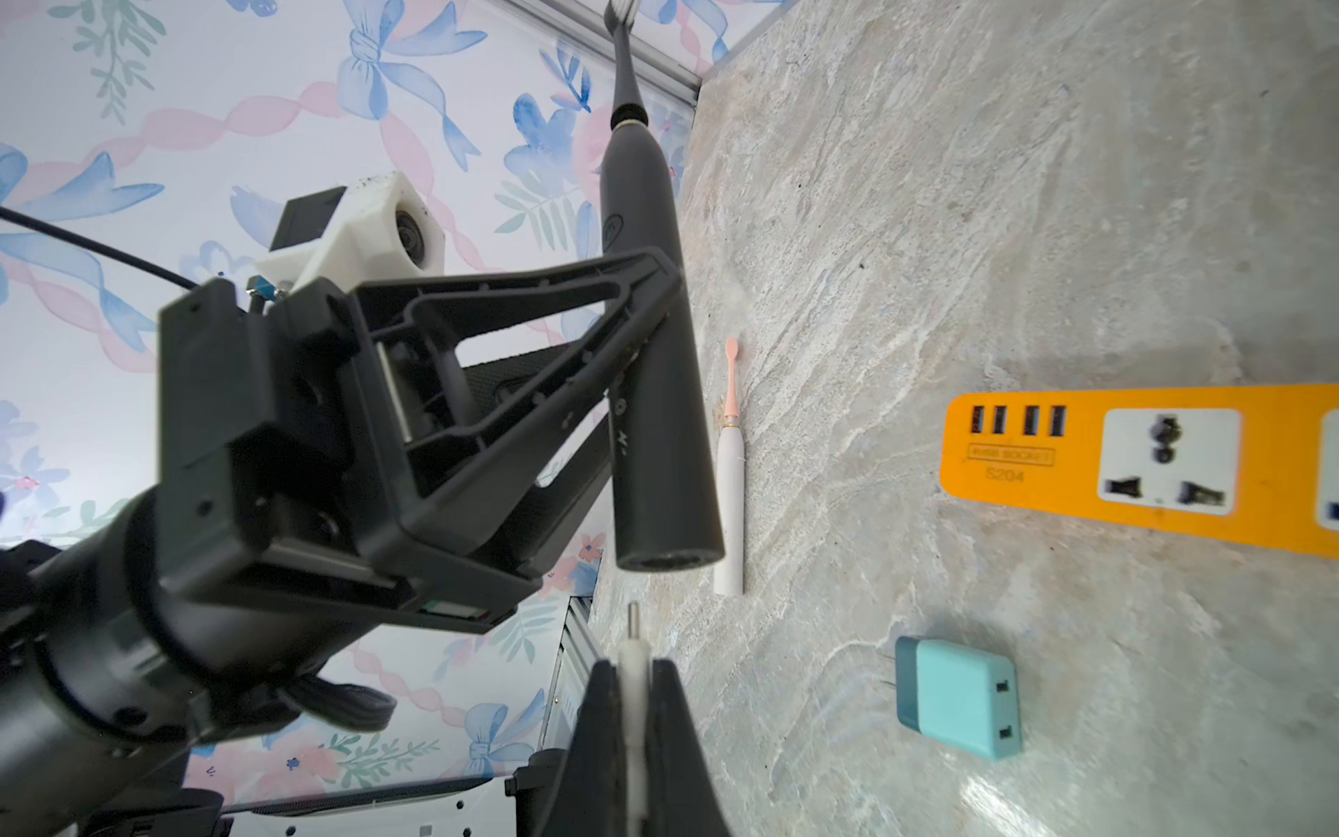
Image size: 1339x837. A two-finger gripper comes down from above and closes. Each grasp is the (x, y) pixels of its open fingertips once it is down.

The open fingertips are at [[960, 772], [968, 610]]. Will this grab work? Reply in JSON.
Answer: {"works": true}

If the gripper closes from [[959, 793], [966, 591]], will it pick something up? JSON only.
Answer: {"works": true}

